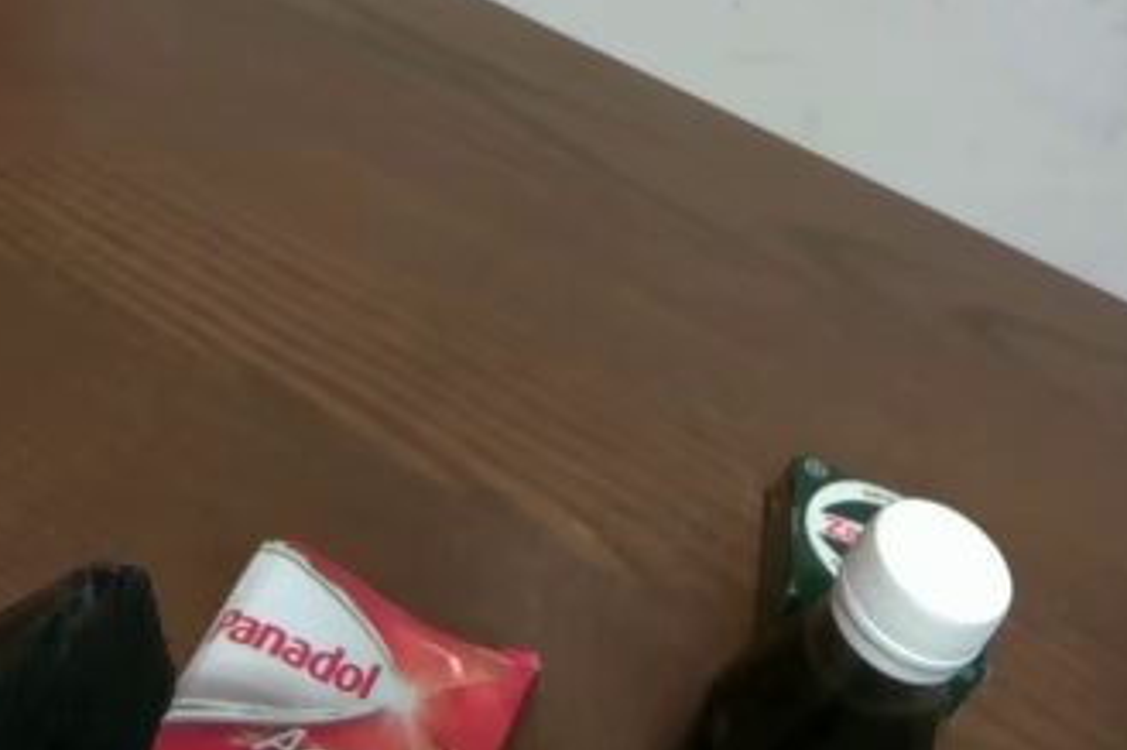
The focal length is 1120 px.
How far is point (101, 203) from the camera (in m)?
0.382
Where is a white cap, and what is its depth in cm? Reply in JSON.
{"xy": [926, 590], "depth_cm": 20.3}
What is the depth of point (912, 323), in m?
0.507
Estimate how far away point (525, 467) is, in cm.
34.9
